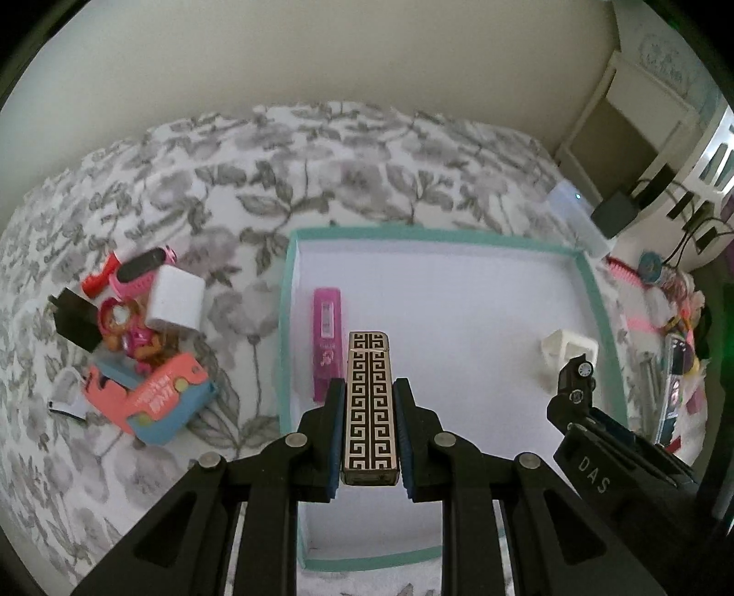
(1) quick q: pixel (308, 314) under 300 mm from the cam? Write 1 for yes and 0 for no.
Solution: 1
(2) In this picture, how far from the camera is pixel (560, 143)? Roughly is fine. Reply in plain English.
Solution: Roughly 412 mm.
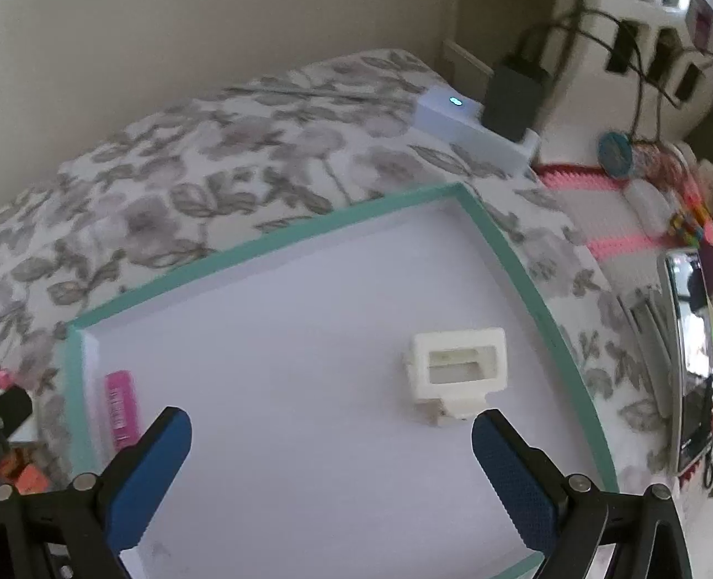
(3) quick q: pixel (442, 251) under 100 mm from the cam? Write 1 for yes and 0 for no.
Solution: 0
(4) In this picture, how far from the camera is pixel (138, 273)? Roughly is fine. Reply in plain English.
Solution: Roughly 228 mm.
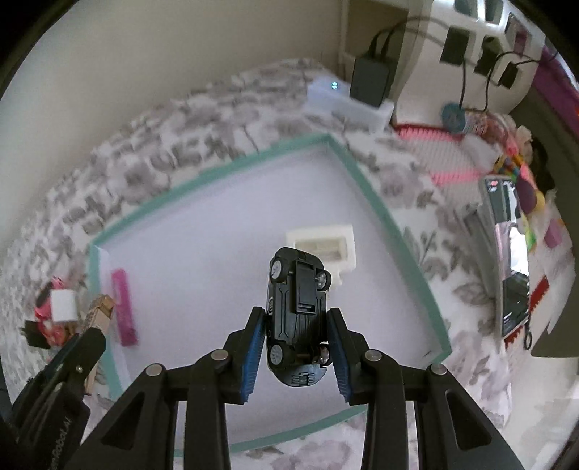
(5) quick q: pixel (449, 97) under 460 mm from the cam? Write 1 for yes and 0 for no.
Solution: 1
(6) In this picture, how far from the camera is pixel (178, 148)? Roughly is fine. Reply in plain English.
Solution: Roughly 238 mm.
